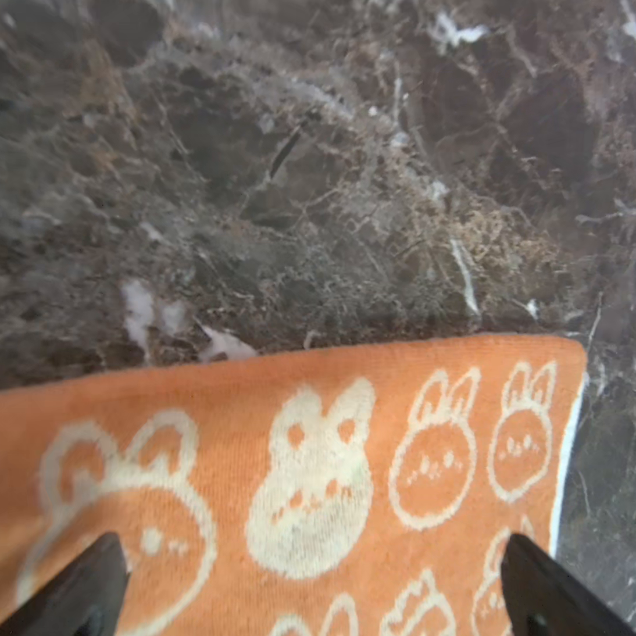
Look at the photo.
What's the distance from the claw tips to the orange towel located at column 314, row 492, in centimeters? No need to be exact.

About 4cm.

